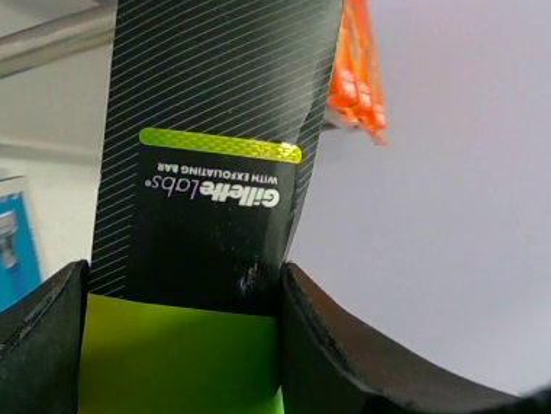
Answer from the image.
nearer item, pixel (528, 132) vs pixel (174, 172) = pixel (174, 172)
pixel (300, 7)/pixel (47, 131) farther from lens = pixel (47, 131)
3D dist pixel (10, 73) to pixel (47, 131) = 255 mm
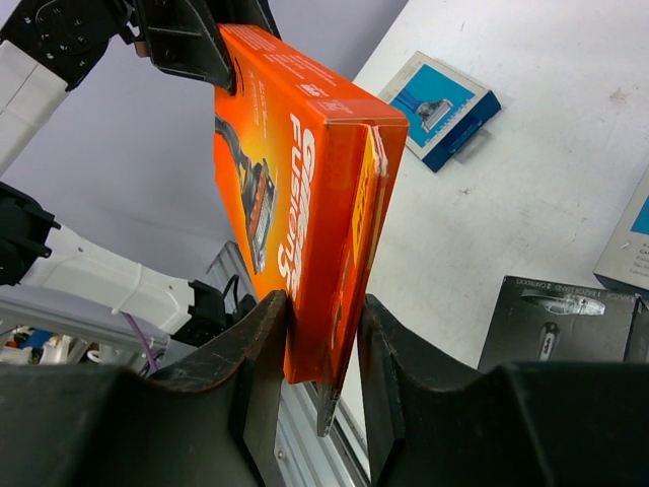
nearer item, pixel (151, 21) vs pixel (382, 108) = pixel (382, 108)
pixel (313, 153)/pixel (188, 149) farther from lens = pixel (188, 149)
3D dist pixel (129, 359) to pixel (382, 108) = 1086 mm
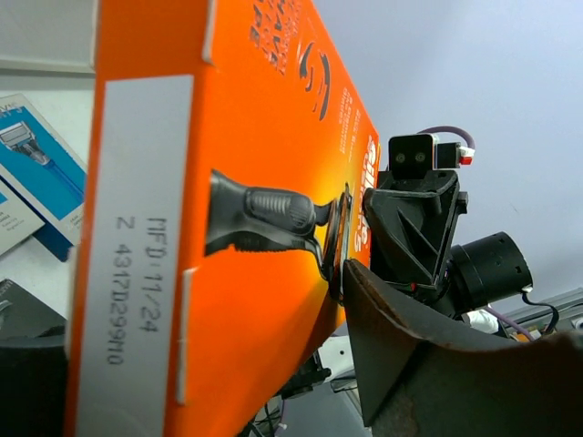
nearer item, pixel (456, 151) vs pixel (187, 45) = pixel (187, 45)
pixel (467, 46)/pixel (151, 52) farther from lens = pixel (467, 46)
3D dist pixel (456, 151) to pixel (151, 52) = 316 mm
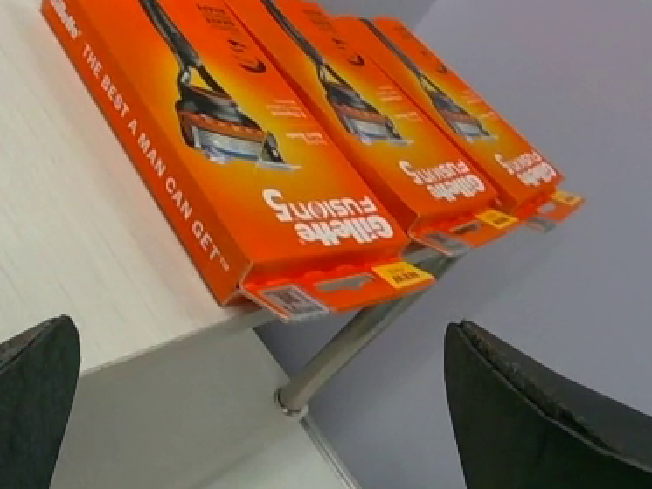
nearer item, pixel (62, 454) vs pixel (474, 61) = pixel (62, 454)
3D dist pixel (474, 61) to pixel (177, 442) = 413 mm
